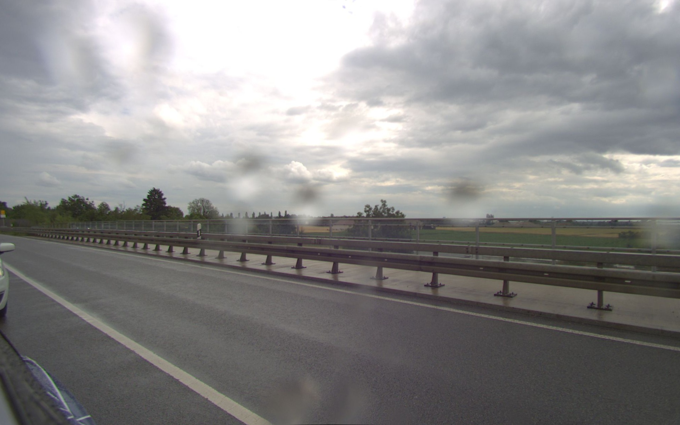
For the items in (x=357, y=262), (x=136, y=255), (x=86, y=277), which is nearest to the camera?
(x=357, y=262)

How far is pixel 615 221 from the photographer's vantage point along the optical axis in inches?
304

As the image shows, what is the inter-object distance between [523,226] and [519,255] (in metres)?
3.39

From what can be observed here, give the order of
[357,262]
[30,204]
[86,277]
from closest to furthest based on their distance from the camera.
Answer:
[357,262], [86,277], [30,204]

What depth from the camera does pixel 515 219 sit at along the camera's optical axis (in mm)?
8982

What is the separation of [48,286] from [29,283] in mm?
817

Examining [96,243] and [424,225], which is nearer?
[424,225]

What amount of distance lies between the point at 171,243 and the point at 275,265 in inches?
243

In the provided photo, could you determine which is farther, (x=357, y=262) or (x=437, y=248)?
(x=357, y=262)

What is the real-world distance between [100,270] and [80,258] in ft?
16.9

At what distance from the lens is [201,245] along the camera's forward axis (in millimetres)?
12612

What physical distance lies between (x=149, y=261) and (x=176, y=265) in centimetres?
214

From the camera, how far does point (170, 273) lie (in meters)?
9.65

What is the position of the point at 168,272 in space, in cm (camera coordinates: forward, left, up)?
(971, 458, -162)

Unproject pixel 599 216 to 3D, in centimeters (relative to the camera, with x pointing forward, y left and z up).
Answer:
(785, -589, -12)

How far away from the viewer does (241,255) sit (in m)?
11.3

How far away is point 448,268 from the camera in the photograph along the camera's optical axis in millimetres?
6486

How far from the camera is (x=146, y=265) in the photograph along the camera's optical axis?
11251 millimetres

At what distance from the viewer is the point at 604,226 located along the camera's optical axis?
25.6 feet

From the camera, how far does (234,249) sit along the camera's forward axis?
11149 millimetres

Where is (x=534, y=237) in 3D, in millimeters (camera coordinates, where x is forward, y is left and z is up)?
(8800, -4986, -627)

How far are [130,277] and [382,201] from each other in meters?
39.1

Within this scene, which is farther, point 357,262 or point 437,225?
point 437,225
